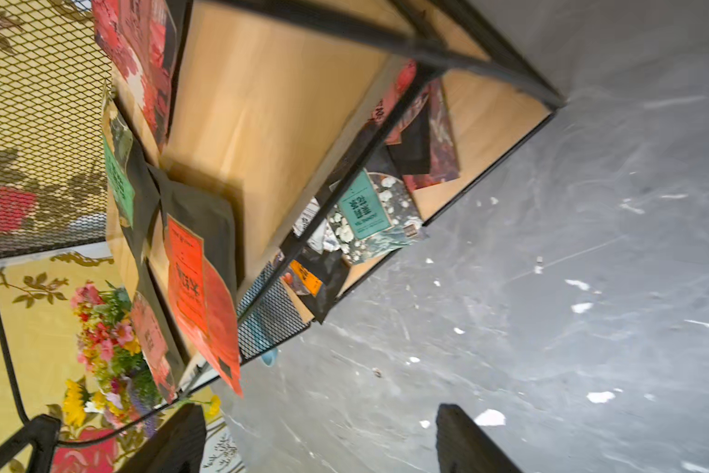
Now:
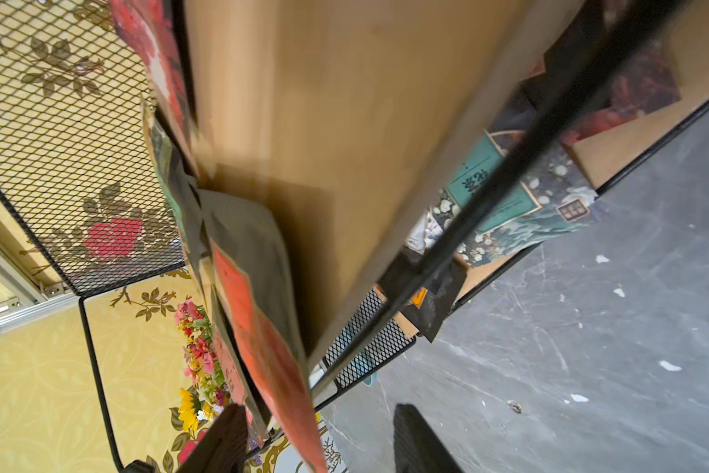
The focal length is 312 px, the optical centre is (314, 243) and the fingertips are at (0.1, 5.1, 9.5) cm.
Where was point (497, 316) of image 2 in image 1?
[370, 302]
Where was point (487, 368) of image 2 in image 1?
[361, 343]
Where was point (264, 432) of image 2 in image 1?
[178, 382]
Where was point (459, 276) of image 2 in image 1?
[345, 272]
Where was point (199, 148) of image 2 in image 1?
[167, 151]
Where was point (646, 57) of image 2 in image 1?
[446, 149]
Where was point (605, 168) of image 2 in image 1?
[428, 209]
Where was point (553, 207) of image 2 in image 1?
[400, 227]
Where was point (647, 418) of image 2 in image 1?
[448, 368]
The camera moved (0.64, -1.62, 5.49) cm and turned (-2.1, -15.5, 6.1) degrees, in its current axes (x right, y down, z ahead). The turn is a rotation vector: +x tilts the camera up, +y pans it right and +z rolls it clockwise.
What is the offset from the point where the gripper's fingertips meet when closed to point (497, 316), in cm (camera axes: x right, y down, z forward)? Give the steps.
Same point in image 1: (370, 302)
Lens distortion: small
With the camera's turn undone = (370, 302) rotated by (2.1, 15.5, -6.1) degrees = (469, 284)
Parallax in y = 284 - 316 = -32 px
Pixels from centre = 284 - 243 = 41 px
Depth = (focal length × move down - pixels from centre × move ahead) / parallax = (312 × (-1.62) - 41 × 5.49) / (-32) = (-505.44 - 225.09) / (-32) = -730.53 / (-32) = 22.8 cm
Right of the camera ≈ 13.4 cm
Down from the camera ≈ 5.0 cm
From the fingertips = (right, down, depth) - fingertips = (13.4, 5.0, 22.8) - (0.1, 5.1, 9.5) = (13.3, -0.1, 13.3) cm
Between the fingers? no
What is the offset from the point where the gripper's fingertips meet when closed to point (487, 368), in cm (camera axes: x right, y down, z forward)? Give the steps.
Same point in image 1: (361, 343)
Lens distortion: small
With the camera's turn undone = (361, 343) rotated by (2.1, 15.5, -6.1) degrees = (463, 328)
Parallax in y = 328 - 368 = -40 px
Pixels from centre = 328 - 243 = 85 px
Depth = (focal length × move down - pixels from centre × move ahead) / parallax = (312 × (-1.62) - 85 × 5.49) / (-40) = (-505.44 - 466.65) / (-40) = -972.09 / (-40) = 24.3 cm
Right of the camera ≈ 13.5 cm
Down from the camera ≈ 9.1 cm
From the fingertips = (right, down, depth) - fingertips = (13.5, 9.1, 24.3) - (0.1, 5.1, 9.5) = (13.4, 4.0, 14.8) cm
Between the fingers? no
